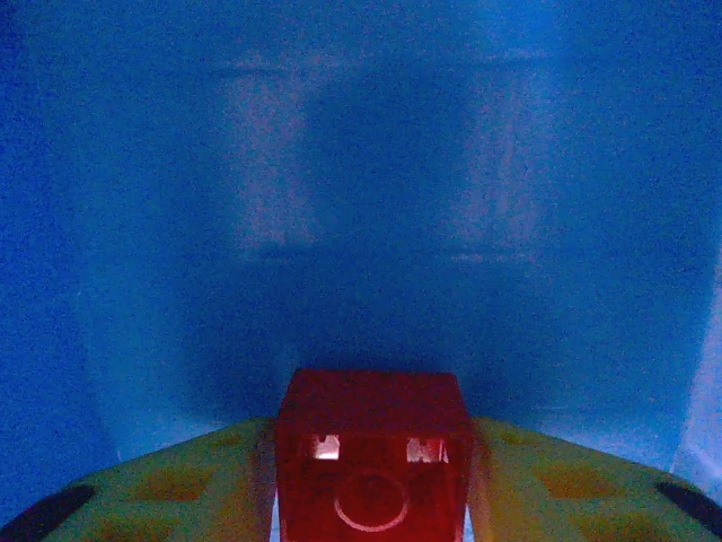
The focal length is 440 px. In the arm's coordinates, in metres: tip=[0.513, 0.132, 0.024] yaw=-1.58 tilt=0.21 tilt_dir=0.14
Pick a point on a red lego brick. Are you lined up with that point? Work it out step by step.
Red lego brick: at (375, 445)
Where the gripper would land: (369, 439)
Error right in the image ~ 0.002 m
Error up in the image ~ 0.007 m
Image right, in the arm's axes = (cos(yaw), sin(yaw)) = (cos(-1.58), sin(-1.58)) = (-0.009, -1.000)
Image up, in the arm's axes = (-sin(yaw), cos(yaw)) = (1.000, -0.009)
Move = error right * image right + error up * image up = 0.002 * (-0.009, -1.000) + 0.007 * (1.000, -0.009) = (0.007, -0.002) m
New position = tip + move = (0.513, 0.132) + (0.007, -0.002) = (0.520, 0.130) m
Distance to move = sqrt(0.007**2 + (-0.002)**2) = 0.007 m
Lined up (within 0.02 m)? 0.007 < 0.02, so yes
